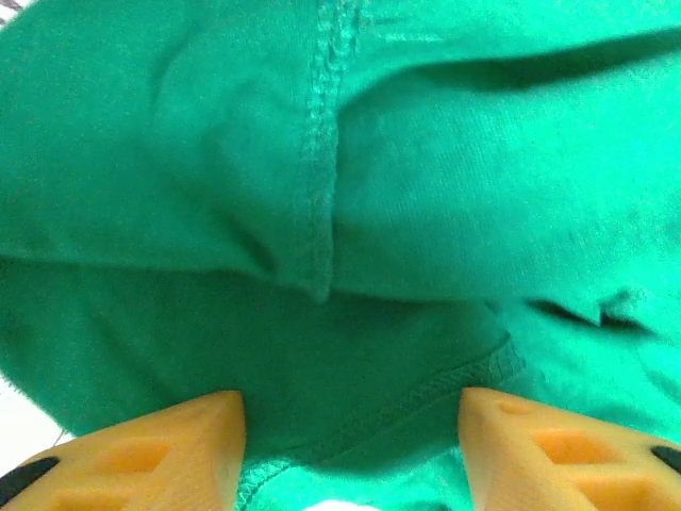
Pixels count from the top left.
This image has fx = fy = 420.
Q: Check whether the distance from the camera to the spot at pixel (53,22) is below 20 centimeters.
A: yes
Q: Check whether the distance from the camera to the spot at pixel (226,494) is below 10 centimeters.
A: yes
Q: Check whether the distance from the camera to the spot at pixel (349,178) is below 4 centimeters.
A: no
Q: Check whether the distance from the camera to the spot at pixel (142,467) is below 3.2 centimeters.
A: no
